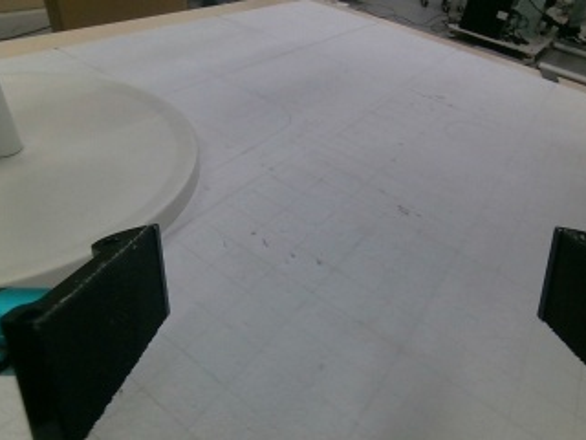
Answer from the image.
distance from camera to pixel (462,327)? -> 18.7 centimeters
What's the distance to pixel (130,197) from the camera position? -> 21.5 centimeters
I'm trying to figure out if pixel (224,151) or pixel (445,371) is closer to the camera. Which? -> pixel (445,371)
